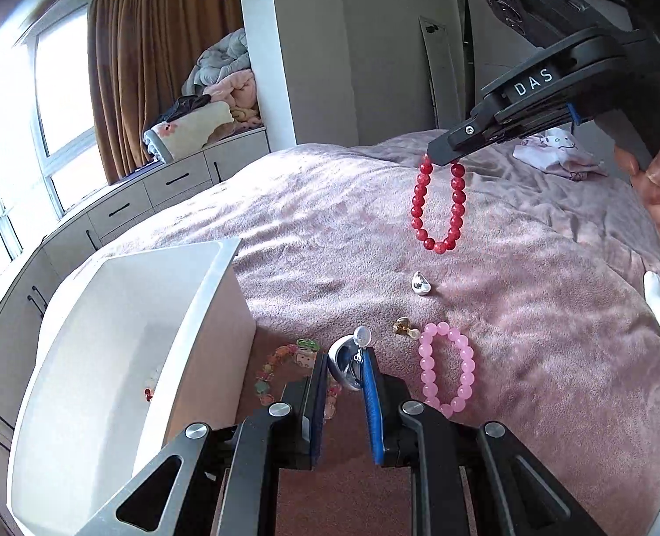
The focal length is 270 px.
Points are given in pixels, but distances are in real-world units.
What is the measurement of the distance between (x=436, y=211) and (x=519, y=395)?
0.782 feet

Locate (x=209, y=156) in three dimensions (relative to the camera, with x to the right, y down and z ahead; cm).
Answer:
(-64.5, -60.8, 126.4)

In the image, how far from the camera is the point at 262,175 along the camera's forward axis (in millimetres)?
524

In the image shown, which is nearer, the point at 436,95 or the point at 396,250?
the point at 396,250

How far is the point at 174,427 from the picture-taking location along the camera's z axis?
10.2 cm

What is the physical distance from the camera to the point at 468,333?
221mm

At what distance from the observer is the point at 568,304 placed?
7.82 inches

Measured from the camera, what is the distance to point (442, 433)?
0.06m

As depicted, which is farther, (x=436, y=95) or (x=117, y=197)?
(x=436, y=95)

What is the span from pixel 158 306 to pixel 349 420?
22.7cm

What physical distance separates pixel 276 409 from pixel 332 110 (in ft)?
4.66

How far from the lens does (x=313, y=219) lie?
0.38m

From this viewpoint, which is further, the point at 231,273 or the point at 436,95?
the point at 436,95

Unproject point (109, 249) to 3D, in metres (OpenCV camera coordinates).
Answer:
(-0.452, -0.049, 0.415)

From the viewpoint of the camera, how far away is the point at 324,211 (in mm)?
386

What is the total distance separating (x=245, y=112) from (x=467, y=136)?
1.56 metres

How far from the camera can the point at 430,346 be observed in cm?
21.1

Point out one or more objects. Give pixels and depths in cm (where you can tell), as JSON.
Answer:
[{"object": "pastel charm bracelet", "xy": [284, 370]}, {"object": "red bead bracelet", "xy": [438, 207]}, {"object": "white storage box", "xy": [131, 339], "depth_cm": 23.7}, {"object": "pink blanket", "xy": [535, 295], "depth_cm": 22.1}, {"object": "pale pink bead bracelet", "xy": [447, 370]}, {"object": "small gold earring", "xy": [402, 327], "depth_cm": 23.4}]
